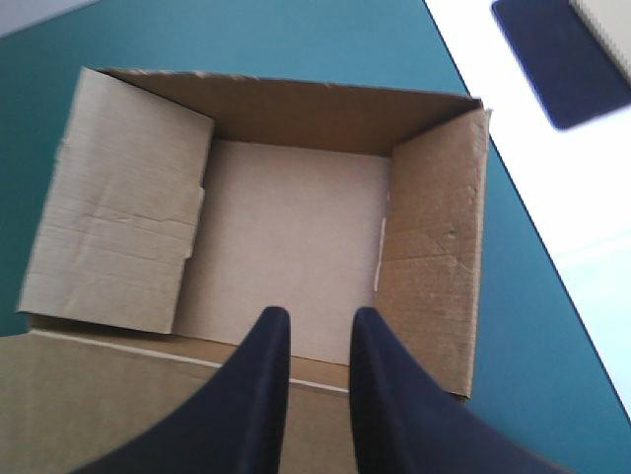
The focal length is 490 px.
**Question:** How far from the camera would you say the box at (297, 226) is?
**Answer:** 41.0 cm.

**Question:** camera to point (171, 99) distance pls
**Answer:** 36.2 cm.

**Question:** Which is the more faraway one, point (553, 417) or point (317, 194)?
**Answer:** Point (317, 194).

**Question:** Less than 70 cm between the lens and point (538, 329)? Write 1 for yes and 0 for no.
**Answer:** 1

**Question:** For this image, determine the depth of point (267, 287).
**Answer:** 40.2 cm.

**Question:** I'm wondering how far point (245, 115) is from point (171, 99).
**Answer:** 5.6 cm.

